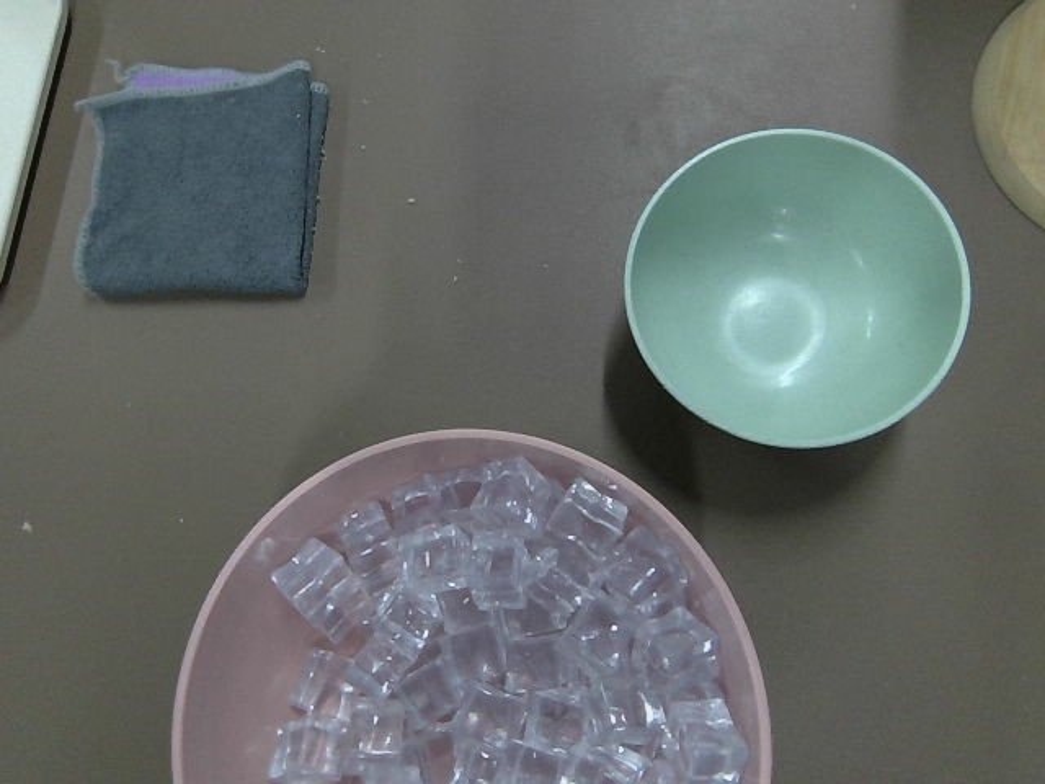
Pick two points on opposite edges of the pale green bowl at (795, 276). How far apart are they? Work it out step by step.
Real size ≈ 13.4 cm
Edge pixels: (626, 288), (969, 288)
Size in the image = 969 - 626 = 343 px
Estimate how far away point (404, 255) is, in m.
0.39
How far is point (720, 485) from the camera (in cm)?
34.8
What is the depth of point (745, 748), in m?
0.25
